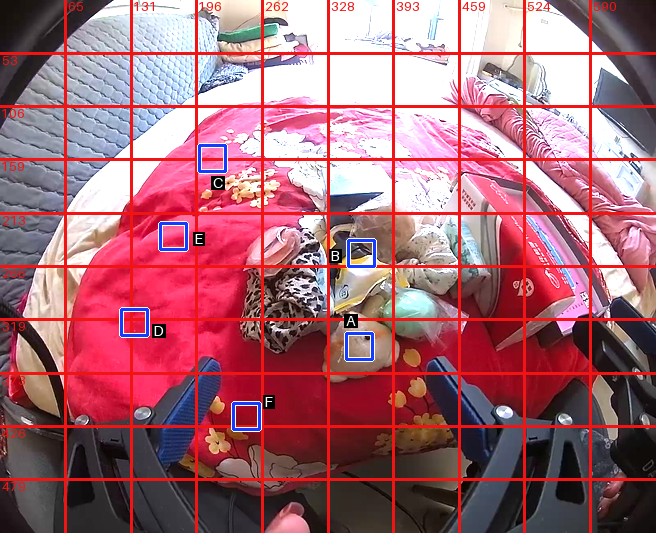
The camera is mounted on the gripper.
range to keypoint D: 197 mm
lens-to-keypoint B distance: 206 mm
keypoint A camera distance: 180 mm
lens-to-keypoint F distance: 174 mm
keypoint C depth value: 382 mm
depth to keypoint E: 255 mm
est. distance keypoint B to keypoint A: 76 mm
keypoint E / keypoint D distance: 112 mm
